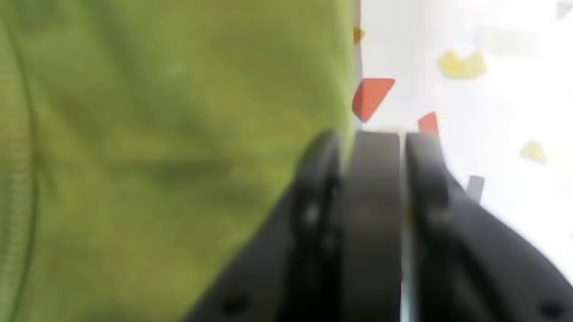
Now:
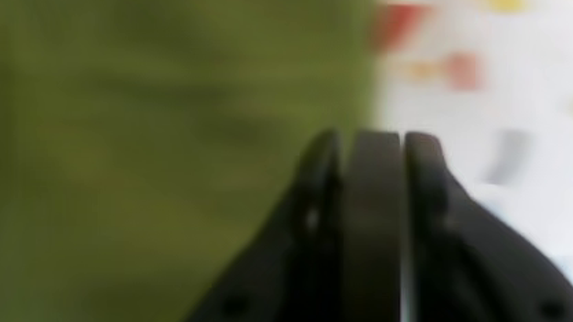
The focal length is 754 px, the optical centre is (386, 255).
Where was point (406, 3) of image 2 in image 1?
[376, 77]
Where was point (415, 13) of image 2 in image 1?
[383, 80]
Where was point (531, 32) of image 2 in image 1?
[483, 89]
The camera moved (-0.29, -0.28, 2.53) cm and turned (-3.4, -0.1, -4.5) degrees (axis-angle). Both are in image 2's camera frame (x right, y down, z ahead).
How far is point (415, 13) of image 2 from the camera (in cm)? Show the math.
In image 1: (383, 80)
Lens distortion: small
With the camera's turn undone = (383, 80) rotated by (3.4, 0.1, 4.5) degrees = (400, 33)
Shift in y = 33 - 13 = 20 px
Pixels from centre = 33 - 255 = -222 px
Depth = (focal length * move down - pixels from centre * move ahead) / shift = (754 * (-0.28) - (-222) * 2.53) / 20 = (-211.12 - (-561.66)) / 20 = 350.54 / 20 = 17.5 cm
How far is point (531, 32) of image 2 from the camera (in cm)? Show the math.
In image 1: (483, 89)
Lens distortion: small
With the camera's turn undone = (483, 89) rotated by (3.4, 0.1, 4.5) degrees = (500, 50)
Shift in x = 500 - 531 = -31 px
Pixels from centre = 500 - 386 = 114 px
Depth = (focal length * move right - pixels from centre * move ahead) / shift = (754 * (-0.29) - 114 * 2.53) / (-31) = (-218.66 - 288.42) / (-31) = -507.08 / (-31) = 16.4 cm
